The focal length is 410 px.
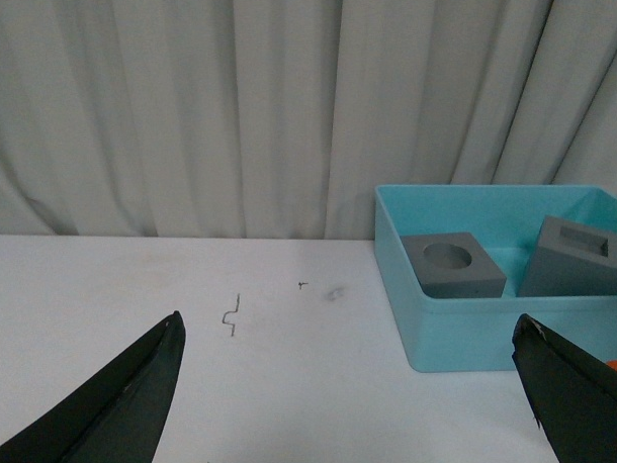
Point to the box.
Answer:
[467,340]

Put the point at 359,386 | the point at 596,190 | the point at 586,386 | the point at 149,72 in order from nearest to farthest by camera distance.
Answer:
1. the point at 586,386
2. the point at 359,386
3. the point at 149,72
4. the point at 596,190

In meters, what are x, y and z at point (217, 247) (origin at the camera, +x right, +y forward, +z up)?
(-0.132, 0.589, -0.023)

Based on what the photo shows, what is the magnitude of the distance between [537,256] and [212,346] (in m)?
0.376

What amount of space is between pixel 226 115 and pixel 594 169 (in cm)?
48.6

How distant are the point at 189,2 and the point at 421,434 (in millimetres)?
477

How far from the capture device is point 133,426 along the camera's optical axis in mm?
76

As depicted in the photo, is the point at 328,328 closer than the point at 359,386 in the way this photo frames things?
No

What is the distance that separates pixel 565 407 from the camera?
0.083 meters

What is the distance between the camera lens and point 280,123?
19.55 inches

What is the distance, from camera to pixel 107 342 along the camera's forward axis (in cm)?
43.1

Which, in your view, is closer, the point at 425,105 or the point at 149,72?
the point at 149,72

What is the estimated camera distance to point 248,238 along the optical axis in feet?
1.994

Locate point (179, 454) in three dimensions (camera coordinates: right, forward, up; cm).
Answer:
(-10.6, 32.8, -18.4)

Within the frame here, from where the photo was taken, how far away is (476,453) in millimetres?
333

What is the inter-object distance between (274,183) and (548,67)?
0.354 metres

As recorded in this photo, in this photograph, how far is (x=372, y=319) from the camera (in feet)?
1.531

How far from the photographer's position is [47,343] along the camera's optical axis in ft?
1.405

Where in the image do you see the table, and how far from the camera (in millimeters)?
(184,278), 525 millimeters
